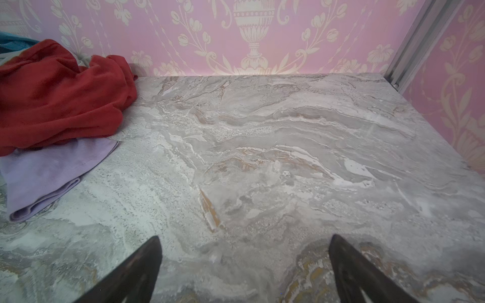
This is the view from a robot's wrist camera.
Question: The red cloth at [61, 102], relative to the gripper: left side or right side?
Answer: Left

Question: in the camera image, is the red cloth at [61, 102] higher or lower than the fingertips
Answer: Higher

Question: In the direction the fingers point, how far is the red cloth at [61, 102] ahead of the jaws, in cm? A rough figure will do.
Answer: Approx. 17 cm

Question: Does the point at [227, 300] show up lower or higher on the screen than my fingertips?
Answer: Lower

